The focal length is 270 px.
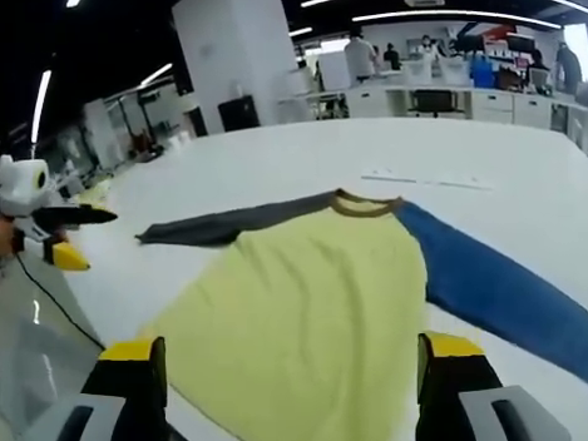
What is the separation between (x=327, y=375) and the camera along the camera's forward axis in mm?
226

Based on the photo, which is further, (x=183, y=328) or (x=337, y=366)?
(x=183, y=328)

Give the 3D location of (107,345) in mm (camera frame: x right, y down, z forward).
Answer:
(-288, 192, 301)

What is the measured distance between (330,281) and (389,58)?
677.6 cm

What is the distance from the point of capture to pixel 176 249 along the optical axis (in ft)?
1.627

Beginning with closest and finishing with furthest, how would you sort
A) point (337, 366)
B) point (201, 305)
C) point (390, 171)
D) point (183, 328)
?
point (337, 366) → point (183, 328) → point (201, 305) → point (390, 171)

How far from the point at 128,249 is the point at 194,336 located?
1.233 ft

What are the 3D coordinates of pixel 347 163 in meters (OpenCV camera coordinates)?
(0.139, -0.147, 0.665)

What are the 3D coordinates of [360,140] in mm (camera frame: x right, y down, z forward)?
(213, -256, 808)

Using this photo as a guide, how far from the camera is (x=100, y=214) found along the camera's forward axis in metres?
0.332

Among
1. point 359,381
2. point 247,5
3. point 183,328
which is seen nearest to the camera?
point 359,381

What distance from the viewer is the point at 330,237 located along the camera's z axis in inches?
16.27

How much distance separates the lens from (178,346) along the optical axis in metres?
0.289

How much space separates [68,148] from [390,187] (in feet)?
22.748

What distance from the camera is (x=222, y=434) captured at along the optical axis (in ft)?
0.612

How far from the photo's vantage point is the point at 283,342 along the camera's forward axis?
0.272 meters

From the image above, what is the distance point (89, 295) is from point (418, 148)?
0.887 metres

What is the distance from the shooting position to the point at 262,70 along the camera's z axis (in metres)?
2.699

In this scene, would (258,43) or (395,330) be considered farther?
(258,43)

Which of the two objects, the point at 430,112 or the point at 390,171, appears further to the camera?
the point at 430,112

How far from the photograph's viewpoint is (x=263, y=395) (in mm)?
220

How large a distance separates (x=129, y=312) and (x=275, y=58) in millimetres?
3260

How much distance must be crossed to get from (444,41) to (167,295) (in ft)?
24.141
